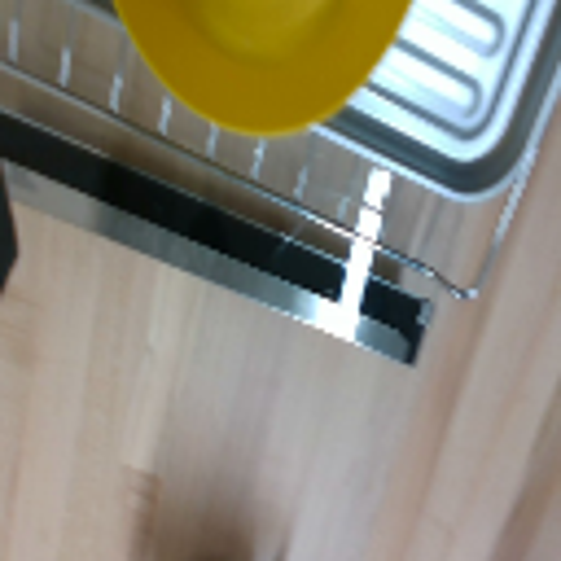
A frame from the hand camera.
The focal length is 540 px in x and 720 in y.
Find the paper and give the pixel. The camera can't see the paper from here.
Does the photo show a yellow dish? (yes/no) yes
